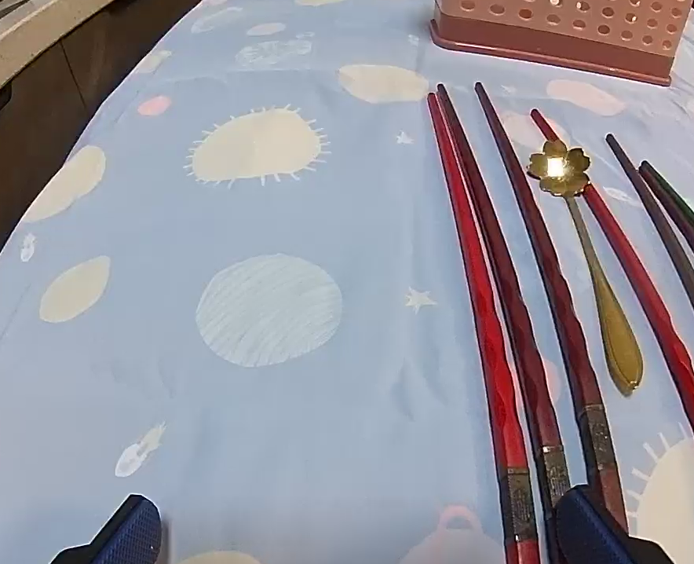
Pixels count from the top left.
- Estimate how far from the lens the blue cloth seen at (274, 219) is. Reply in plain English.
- Approximately 184 mm.
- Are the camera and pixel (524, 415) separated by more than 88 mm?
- Yes
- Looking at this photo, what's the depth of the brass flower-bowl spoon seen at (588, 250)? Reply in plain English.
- That's 169 mm.
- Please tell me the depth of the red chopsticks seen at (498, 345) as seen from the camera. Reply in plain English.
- I'd estimate 142 mm.
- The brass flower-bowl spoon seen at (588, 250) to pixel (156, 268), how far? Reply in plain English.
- 163 mm or so.
